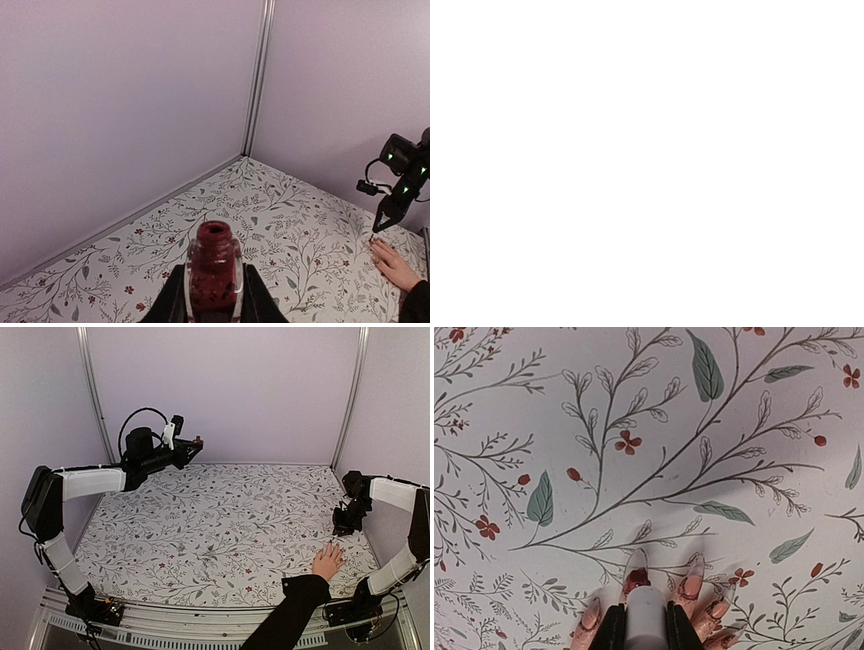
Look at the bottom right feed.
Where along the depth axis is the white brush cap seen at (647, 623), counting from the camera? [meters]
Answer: 0.075 meters
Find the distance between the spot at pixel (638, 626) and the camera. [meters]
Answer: 0.073 meters
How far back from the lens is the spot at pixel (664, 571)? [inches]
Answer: 5.8 inches
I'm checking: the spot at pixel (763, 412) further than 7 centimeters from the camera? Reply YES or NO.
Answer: YES
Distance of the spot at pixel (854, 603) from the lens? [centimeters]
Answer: 15.0 centimeters
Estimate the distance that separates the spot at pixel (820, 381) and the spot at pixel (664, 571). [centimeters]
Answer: 13.6 centimeters
